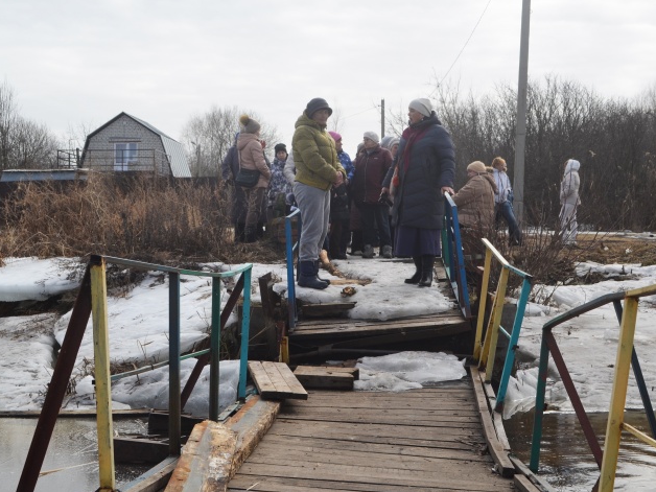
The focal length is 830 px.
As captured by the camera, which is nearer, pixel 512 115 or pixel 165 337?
pixel 165 337

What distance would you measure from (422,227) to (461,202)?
2290 mm

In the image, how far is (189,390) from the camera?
17.9 feet

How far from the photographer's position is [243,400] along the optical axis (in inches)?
215

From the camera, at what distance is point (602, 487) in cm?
309

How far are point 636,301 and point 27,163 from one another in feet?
135

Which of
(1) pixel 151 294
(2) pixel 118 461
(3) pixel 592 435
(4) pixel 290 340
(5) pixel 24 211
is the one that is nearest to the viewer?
(3) pixel 592 435

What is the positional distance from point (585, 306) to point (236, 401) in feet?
8.74

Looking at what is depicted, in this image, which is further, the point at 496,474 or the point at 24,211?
the point at 24,211

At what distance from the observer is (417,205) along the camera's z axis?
309 inches

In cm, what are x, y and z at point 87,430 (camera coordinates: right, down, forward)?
(-187, 144, 654)

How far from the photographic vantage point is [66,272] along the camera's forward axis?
11060 millimetres

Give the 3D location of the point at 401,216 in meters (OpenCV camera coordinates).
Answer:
(0.70, -0.28, 7.90)

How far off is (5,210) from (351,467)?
1047cm

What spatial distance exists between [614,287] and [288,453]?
7861mm

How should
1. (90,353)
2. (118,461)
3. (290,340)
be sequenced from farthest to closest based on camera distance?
(90,353) > (290,340) > (118,461)

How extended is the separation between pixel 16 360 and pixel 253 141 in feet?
13.9

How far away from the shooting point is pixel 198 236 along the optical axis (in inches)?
454

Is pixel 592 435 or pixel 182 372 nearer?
pixel 592 435

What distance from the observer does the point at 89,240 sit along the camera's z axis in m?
12.0

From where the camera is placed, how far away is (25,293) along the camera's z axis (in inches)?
423

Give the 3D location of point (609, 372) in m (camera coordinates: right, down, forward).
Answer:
(2.66, 1.19, 7.77)

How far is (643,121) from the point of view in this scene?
24.0 metres
